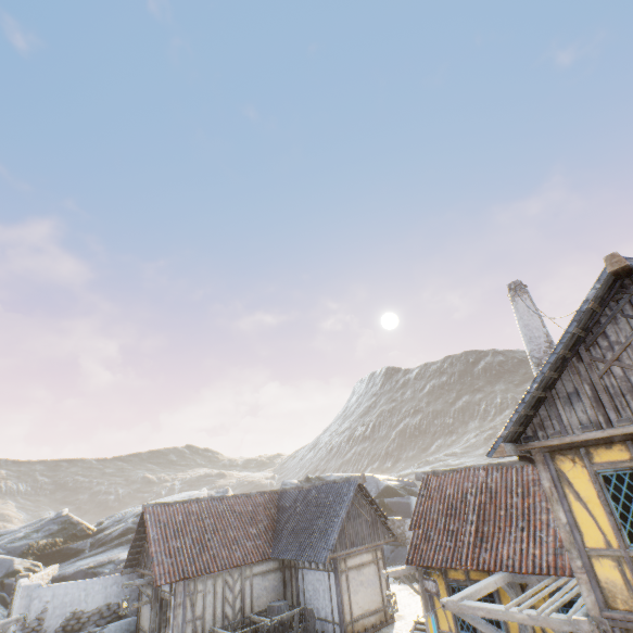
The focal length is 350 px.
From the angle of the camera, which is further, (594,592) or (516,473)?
(516,473)

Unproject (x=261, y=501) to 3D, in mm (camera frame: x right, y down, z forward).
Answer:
(-3260, 11031, 20656)

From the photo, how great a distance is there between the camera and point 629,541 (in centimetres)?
608

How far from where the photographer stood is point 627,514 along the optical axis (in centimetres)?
618

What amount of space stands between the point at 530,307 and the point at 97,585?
959 inches

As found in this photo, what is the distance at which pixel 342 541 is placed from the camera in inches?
613

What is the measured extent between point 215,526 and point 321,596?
622 centimetres

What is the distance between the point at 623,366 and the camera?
644 centimetres

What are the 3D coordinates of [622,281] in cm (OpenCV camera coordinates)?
(607, -68, 673)

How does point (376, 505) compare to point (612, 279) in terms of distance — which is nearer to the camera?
point (612, 279)

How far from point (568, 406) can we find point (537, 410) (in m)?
0.59

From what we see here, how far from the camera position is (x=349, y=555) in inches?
605

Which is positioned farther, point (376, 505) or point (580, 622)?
point (376, 505)

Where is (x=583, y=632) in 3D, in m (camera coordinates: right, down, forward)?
(5.02, 5.93, 6.31)

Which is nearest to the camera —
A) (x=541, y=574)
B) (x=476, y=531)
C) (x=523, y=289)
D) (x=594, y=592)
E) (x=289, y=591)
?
(x=594, y=592)

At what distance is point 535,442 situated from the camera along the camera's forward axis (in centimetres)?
731

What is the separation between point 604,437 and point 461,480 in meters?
8.03

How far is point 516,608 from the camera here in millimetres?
7364

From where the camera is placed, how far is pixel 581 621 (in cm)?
627

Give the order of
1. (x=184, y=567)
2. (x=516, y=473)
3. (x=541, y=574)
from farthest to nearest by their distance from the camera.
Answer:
1. (x=184, y=567)
2. (x=516, y=473)
3. (x=541, y=574)

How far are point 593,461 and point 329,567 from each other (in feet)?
41.4

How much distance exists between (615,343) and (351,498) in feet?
43.3

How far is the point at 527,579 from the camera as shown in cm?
941
